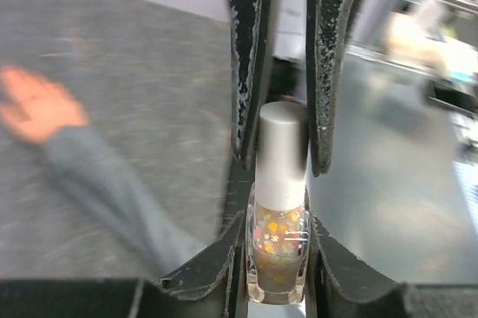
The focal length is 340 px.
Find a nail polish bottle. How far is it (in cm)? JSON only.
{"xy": [278, 217], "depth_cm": 10.6}
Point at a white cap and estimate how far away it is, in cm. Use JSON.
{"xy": [282, 148], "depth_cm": 9.5}
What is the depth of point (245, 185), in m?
0.534
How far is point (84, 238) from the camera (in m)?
0.422
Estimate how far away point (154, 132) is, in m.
0.539
